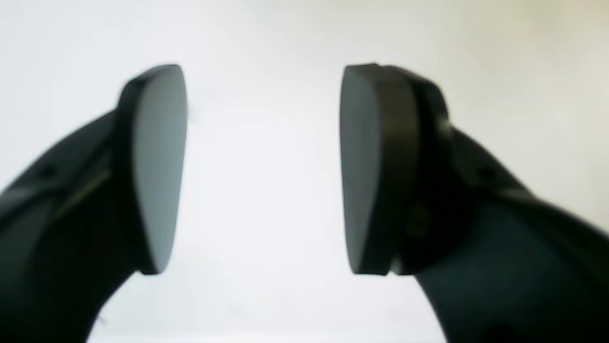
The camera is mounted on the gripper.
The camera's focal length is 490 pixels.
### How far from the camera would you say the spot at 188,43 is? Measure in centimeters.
21.4 cm

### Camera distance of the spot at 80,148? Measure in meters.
0.087 m

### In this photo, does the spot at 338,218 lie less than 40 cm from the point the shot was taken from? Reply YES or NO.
YES

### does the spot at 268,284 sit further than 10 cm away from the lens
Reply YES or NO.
YES

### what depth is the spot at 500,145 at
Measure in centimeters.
19.0 cm

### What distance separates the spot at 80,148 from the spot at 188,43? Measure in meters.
0.138 m

